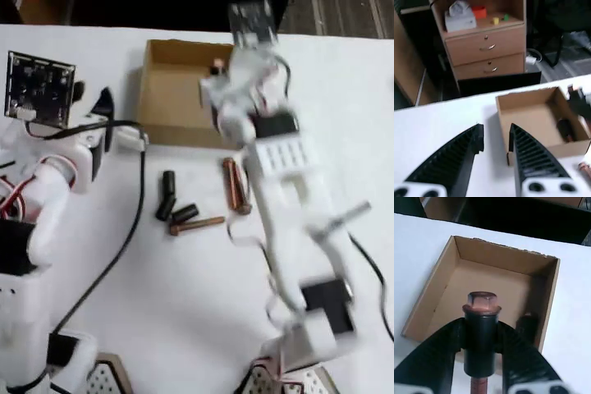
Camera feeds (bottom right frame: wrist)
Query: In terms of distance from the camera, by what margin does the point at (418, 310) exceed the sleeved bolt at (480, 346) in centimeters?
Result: 13.6 cm
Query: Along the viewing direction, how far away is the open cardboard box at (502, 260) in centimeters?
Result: 31.4 cm
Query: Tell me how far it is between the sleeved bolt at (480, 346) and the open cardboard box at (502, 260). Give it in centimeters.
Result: 21.3 cm
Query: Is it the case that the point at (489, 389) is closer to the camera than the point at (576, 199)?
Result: yes
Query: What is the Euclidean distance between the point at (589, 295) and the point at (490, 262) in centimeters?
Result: 15.2 cm
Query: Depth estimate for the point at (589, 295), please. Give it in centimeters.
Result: 30.9 cm
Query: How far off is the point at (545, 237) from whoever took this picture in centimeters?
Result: 108.4 cm
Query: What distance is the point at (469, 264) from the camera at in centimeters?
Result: 33.8 cm
